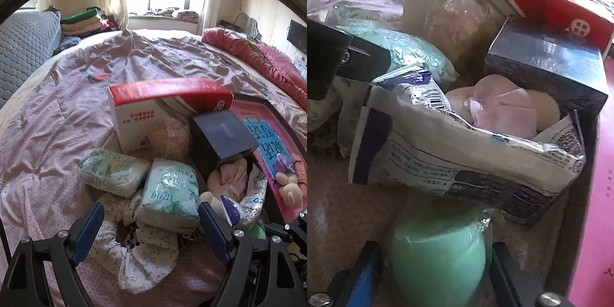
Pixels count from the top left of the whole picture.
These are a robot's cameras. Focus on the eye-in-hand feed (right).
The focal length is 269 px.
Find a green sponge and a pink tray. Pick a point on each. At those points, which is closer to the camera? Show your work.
Green sponge: at (439, 272), depth ≈ 9.5 cm
Pink tray: at (607, 185), depth ≈ 15.7 cm
Depths: 9.5 < 15.7
Answer: green sponge
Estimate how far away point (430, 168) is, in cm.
10.4
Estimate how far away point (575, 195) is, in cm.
13.4
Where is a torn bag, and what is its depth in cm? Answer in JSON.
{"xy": [465, 163], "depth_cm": 10.4}
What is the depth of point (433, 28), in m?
0.17
